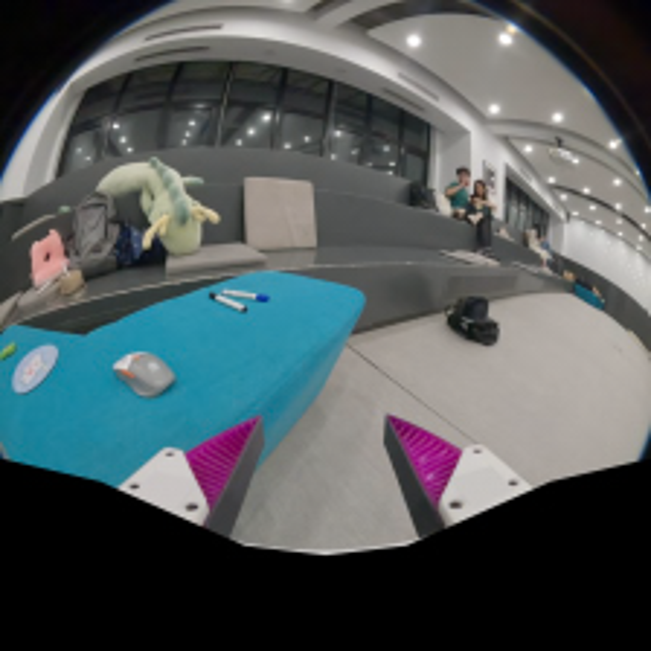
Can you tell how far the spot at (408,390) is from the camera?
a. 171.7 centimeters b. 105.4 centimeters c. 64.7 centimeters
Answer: b
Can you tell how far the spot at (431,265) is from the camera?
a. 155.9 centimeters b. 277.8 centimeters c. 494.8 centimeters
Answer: a
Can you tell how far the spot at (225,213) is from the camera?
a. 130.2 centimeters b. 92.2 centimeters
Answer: a
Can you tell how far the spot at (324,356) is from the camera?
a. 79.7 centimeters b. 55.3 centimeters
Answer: b
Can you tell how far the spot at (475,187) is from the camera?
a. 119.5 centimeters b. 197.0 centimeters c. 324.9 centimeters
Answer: c
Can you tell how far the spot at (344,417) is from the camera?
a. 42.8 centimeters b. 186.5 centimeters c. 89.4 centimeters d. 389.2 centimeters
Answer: c
